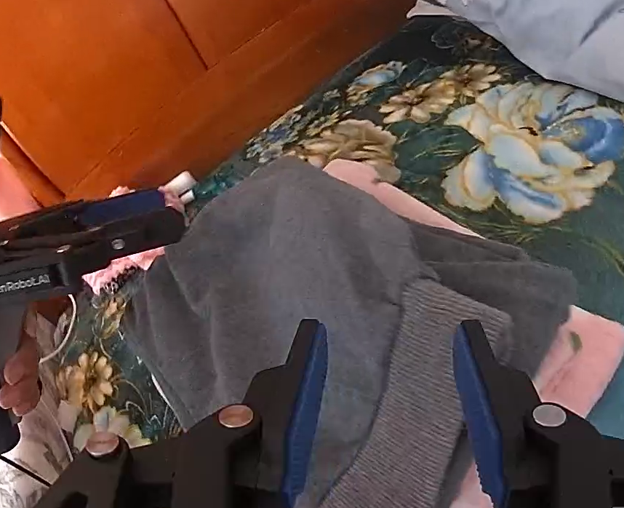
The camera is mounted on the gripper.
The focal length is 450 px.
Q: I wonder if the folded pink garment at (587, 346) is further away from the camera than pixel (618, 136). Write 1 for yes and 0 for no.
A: 0
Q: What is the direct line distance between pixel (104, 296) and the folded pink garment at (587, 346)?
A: Approx. 52.4 centimeters.
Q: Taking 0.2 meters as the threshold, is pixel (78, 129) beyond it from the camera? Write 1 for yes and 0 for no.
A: 1
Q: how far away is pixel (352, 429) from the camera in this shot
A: Approx. 16.2 centimeters.
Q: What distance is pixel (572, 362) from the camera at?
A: Approx. 20.8 centimeters.
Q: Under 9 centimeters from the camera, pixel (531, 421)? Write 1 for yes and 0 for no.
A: 1
